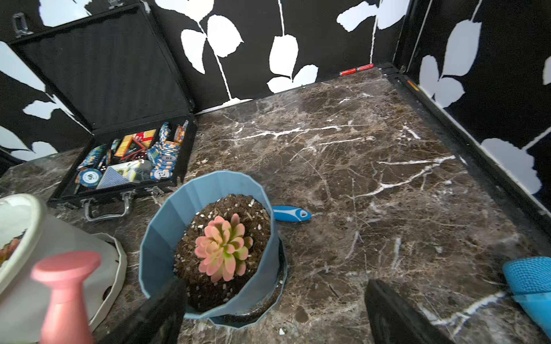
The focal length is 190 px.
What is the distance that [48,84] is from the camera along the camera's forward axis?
1.430 ft

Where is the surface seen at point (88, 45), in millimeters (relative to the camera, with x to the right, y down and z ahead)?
(-379, -252, 396)

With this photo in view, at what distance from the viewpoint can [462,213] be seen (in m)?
0.265

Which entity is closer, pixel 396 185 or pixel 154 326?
pixel 154 326

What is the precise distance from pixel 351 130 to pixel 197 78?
40.0 cm

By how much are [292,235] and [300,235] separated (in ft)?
0.040

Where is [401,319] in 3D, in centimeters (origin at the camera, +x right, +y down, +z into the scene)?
(4.5, 4.7, 6.8)

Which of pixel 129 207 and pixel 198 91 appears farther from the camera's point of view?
pixel 198 91

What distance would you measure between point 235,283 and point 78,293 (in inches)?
6.28

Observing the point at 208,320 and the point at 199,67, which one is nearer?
the point at 208,320

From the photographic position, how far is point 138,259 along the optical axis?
0.329 m

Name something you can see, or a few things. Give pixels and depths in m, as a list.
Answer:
- blue-grey pot [157,244]: 0.208 m
- open black case [104,74]: 0.433 m

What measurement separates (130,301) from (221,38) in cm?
50.3

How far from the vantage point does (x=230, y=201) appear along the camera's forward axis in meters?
0.245

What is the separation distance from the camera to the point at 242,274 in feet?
0.647

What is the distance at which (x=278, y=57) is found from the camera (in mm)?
481

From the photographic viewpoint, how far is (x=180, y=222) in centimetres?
23.7

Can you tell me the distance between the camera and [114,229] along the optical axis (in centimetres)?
37.5
